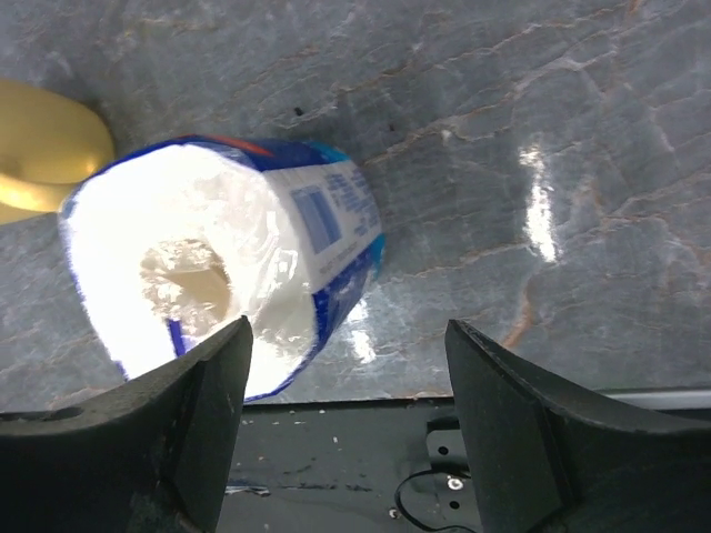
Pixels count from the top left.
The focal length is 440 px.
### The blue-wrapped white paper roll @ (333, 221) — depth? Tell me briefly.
Approximately 6.7 inches.

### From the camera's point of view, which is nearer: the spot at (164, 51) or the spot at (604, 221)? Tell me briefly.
The spot at (604, 221) is closer.

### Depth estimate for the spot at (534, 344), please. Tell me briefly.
Its depth is about 9.5 inches.

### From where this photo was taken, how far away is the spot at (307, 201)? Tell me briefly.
6.1 inches from the camera.

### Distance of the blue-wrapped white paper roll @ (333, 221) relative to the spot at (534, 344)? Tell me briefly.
approx 5.7 inches

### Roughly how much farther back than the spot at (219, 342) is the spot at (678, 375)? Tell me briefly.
Just about 4.2 inches.

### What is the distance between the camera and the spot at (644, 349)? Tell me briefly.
Looks like 8.9 inches.

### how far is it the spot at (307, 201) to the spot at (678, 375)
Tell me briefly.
That's roughly 8.4 inches.

